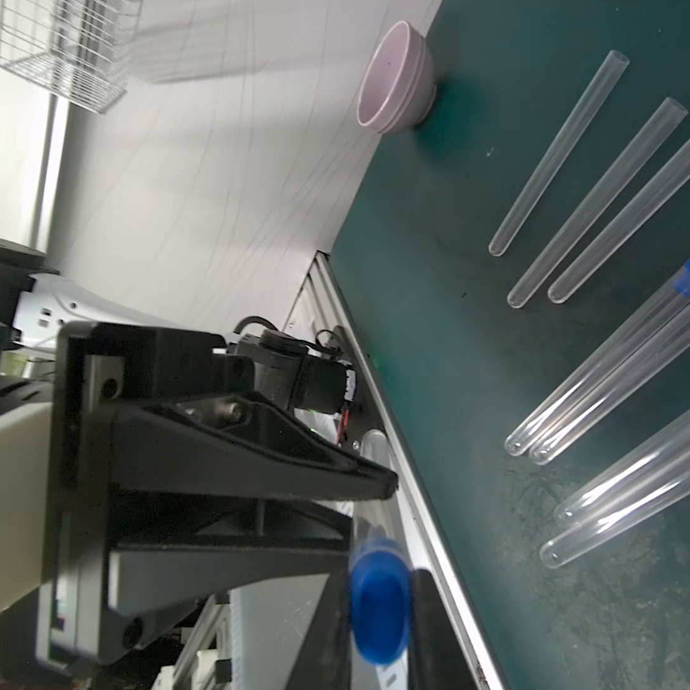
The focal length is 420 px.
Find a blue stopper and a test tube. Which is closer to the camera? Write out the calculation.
Blue stopper: at (378, 571), depth ≈ 8.5 cm
Test tube: at (608, 73), depth ≈ 30.6 cm
Depths: 8.5 < 30.6
Closer: blue stopper
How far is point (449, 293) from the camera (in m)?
0.405
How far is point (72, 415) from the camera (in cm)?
12.5
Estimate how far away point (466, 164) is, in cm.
42.8
